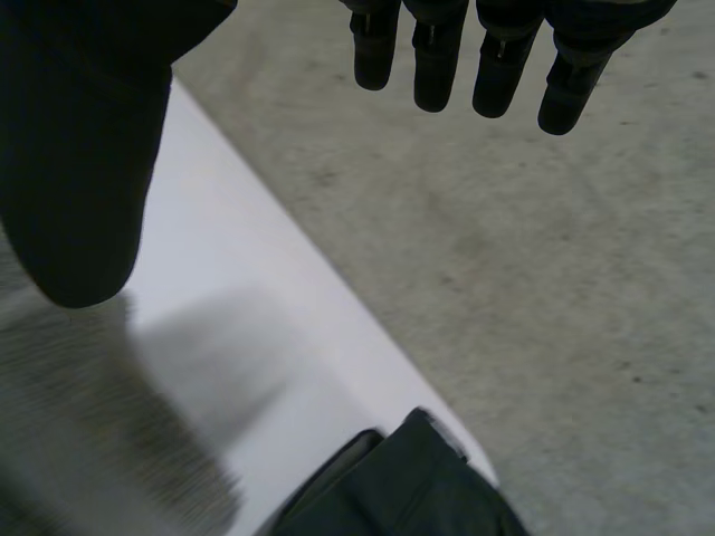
Let me know whether the point at (497, 305) is farther from the camera than 80cm. Reply YES or NO.
NO

If you stretched a string from the point at (644, 374) straight to the point at (497, 305), how long would it be?
18.8cm

Hey, which is nearer the camera, the point at (151, 258) or the point at (154, 381)?
the point at (154, 381)

